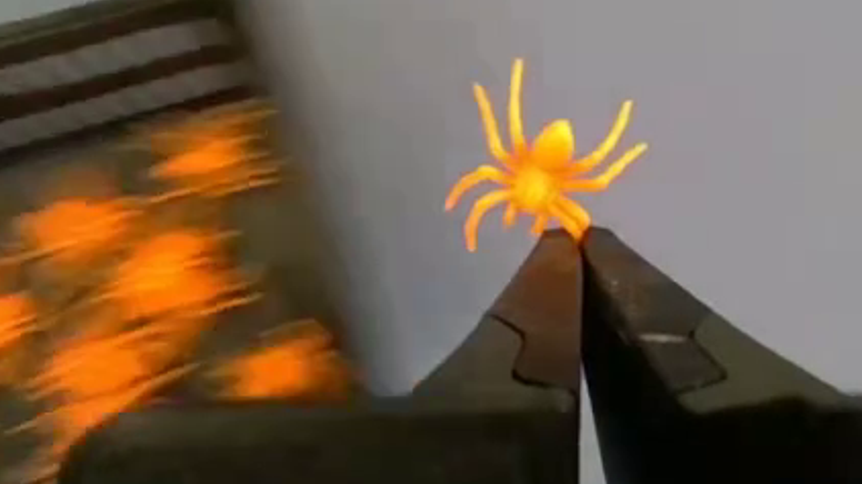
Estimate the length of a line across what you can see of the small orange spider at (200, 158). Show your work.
Actual size ≈ 2.8 cm
Edge pixels: (151, 171), (254, 145)
Size in the image = sqrt((254 - 151)^2 + (171 - 145)^2) = 106 px
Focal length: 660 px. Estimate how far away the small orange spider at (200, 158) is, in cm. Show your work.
Distance = focal length * actual size / size in the image = 660 * 2.8 / 106 = 17.4 cm
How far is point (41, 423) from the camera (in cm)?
16.9
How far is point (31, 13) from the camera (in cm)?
18.7
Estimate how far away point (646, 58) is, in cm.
21.0
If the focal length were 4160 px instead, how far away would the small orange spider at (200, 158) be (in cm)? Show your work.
Distance = focal length * actual size / size in the image = 4160 * 2.8 / 106 = 109.9 cm
